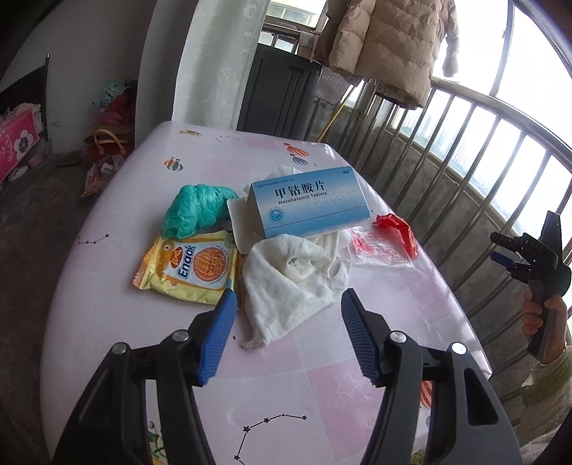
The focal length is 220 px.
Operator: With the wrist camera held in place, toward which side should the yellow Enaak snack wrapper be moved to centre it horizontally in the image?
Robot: right
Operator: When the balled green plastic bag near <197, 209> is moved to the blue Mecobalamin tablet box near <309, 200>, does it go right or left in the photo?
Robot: right
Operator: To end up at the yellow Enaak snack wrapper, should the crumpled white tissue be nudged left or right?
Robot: left
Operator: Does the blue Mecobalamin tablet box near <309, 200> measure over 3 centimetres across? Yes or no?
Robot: yes
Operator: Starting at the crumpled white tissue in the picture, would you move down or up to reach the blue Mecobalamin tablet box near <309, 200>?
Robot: up
